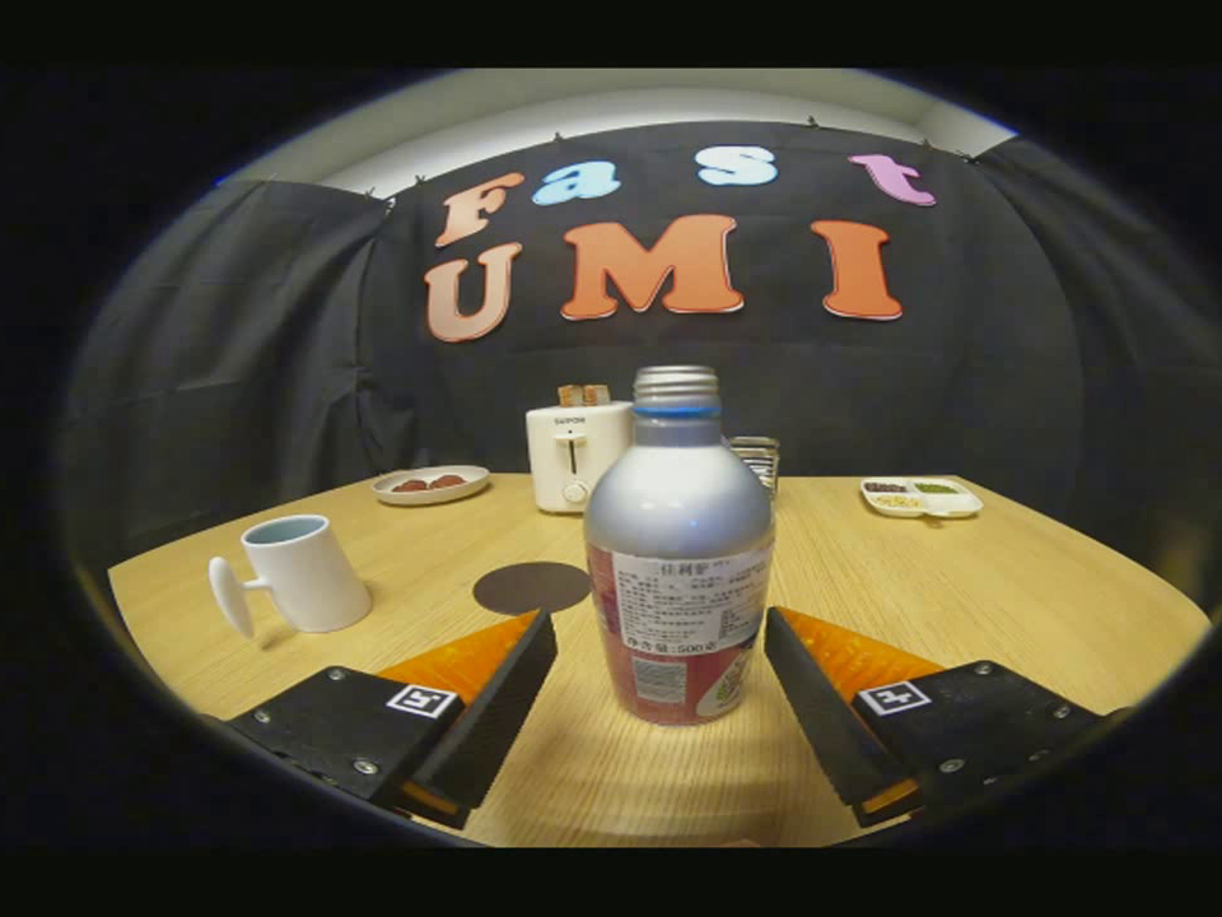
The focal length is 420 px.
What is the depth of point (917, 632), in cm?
23.7
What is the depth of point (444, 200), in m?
0.845
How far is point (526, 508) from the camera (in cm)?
60.1
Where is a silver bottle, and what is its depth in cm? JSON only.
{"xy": [677, 561], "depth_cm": 13.4}
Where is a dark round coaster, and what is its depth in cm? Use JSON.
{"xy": [532, 587], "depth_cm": 34.1}
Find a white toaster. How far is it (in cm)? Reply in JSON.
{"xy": [574, 455], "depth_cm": 54.1}
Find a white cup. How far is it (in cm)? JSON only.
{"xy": [304, 575], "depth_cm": 22.1}
